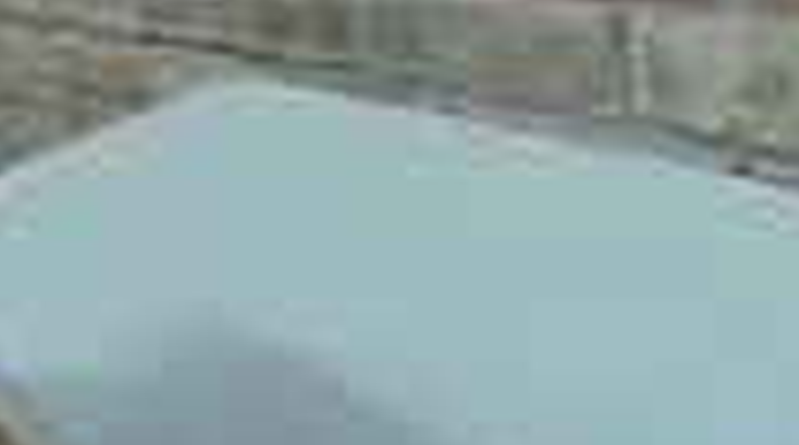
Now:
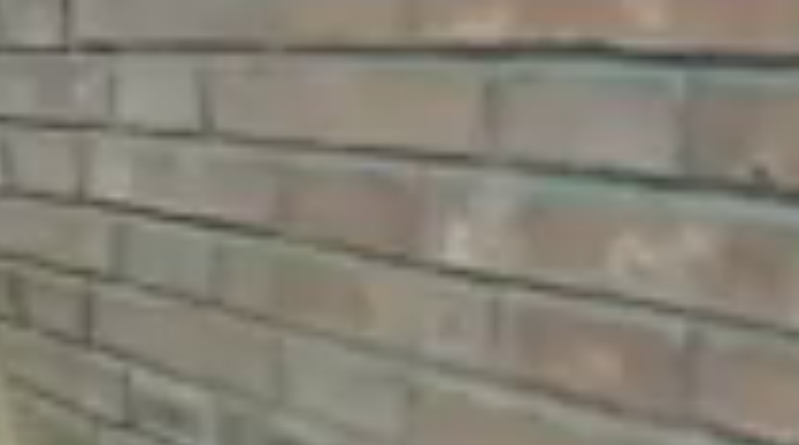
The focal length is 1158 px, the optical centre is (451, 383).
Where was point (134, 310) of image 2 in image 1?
out of view
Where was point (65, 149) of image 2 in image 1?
out of view
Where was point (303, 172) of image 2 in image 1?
out of view
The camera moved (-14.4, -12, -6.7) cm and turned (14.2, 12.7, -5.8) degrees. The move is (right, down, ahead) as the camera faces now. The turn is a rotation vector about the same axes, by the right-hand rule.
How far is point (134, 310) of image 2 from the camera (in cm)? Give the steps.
Same point in image 1: out of view, so can't triangulate
Estimated depth ≈ 85.6 cm
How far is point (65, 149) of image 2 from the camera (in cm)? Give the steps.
Same point in image 1: out of view, so can't triangulate
Estimated depth ≈ 87.9 cm
